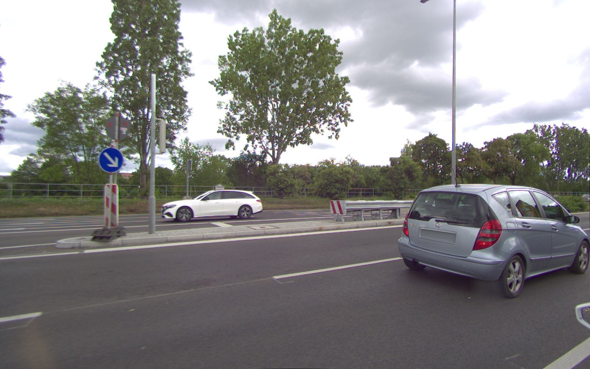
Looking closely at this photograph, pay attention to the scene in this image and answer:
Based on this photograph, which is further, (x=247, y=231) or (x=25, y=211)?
(x=25, y=211)

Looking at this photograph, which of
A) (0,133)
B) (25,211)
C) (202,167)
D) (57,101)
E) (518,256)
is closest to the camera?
(518,256)

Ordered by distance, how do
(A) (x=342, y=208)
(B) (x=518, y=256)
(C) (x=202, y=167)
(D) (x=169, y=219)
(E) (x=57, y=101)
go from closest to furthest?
(B) (x=518, y=256), (A) (x=342, y=208), (D) (x=169, y=219), (E) (x=57, y=101), (C) (x=202, y=167)

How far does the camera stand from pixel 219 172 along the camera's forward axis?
38.2 meters

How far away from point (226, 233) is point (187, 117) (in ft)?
65.5

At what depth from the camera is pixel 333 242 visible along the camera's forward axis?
7778mm

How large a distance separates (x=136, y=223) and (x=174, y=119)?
47.7 ft

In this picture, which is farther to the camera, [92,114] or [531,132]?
[531,132]

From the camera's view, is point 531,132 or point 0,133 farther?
point 531,132

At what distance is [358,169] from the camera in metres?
49.3

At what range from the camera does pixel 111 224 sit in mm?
11912

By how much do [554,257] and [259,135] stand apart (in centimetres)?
3142

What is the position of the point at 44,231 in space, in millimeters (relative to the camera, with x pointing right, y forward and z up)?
(-7897, 9449, -1345)

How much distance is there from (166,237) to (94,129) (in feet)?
78.4

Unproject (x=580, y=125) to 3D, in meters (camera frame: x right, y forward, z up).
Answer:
(67.09, 71.80, 13.96)

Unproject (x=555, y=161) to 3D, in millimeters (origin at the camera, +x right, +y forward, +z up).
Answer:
(62410, 73033, 5747)

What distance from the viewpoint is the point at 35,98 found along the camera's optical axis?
24.9 meters

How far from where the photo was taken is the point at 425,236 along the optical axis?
4094 mm

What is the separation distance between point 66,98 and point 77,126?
2.24 meters

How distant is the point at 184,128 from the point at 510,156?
62.8 metres

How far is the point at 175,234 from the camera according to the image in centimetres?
790

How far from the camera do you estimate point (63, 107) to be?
2487cm

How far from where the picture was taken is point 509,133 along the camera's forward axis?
6451 centimetres
